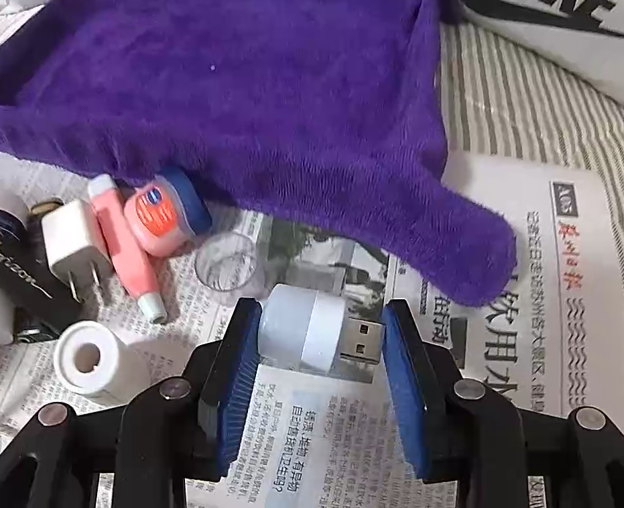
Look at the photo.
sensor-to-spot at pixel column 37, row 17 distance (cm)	26
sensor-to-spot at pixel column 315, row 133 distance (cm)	21
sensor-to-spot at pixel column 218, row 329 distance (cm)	17
